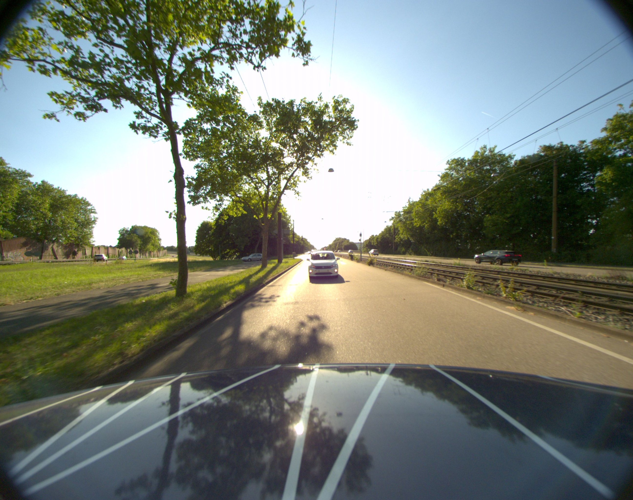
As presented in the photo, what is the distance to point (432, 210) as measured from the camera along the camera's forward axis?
49.0 m

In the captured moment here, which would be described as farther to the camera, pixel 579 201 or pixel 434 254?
pixel 434 254

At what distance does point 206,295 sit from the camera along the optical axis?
7463 millimetres

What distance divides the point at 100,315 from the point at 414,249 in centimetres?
6212

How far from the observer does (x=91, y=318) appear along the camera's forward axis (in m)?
5.67

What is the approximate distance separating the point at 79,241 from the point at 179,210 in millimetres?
80470

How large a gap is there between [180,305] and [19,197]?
59.8m

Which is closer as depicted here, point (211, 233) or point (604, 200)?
point (604, 200)

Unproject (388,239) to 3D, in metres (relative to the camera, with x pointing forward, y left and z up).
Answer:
(78.53, -25.13, 4.50)

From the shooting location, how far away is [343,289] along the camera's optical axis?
9049mm

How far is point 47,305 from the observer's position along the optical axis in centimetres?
725

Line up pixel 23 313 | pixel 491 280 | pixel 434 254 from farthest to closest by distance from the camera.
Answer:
pixel 434 254 → pixel 491 280 → pixel 23 313

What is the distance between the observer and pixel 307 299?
7.53 m

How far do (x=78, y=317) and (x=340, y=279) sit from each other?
32.1 ft

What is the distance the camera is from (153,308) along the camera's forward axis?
6172mm

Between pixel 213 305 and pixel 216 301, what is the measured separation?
1.17 ft

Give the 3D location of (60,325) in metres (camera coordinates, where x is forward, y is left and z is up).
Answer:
(5.46, 6.32, -1.78)

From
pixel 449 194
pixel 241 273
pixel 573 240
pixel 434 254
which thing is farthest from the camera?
pixel 434 254

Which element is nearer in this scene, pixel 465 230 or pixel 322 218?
pixel 465 230

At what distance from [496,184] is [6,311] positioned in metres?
46.7

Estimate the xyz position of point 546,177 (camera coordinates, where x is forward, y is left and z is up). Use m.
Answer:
(27.71, -28.51, 9.30)

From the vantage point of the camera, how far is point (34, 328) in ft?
17.1

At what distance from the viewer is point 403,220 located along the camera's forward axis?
58965mm
